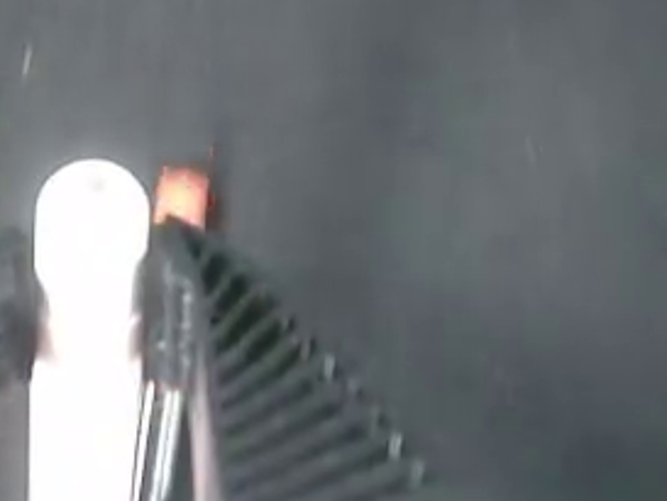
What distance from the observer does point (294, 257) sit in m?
0.220

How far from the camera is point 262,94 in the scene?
0.207 metres

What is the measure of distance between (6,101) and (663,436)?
0.147m

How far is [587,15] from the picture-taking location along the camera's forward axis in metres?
0.210

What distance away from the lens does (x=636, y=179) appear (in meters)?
0.223

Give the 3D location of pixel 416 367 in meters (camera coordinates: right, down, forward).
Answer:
(0.016, 0.023, 0.232)

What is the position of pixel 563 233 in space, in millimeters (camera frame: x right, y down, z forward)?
(44, -4, 225)

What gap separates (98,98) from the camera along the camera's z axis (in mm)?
203

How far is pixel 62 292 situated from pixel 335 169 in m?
0.097

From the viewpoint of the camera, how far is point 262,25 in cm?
20.2

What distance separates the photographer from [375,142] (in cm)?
21.4

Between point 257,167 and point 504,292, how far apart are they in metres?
0.055

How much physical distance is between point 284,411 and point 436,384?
13.5 centimetres

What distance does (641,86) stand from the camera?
0.216 m

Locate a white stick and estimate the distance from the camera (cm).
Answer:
[86,365], 13.1 cm
